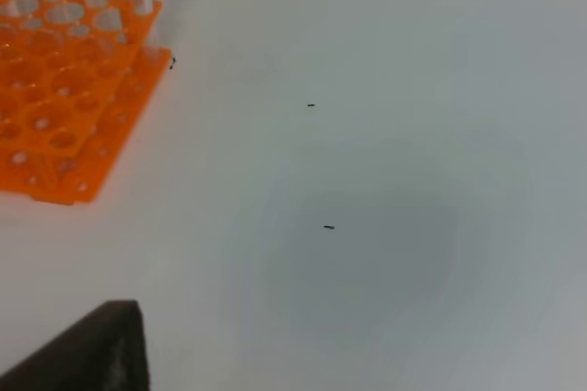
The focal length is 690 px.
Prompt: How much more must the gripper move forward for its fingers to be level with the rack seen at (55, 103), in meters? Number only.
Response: 0.355

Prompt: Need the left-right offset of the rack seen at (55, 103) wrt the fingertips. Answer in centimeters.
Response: left: 19.8

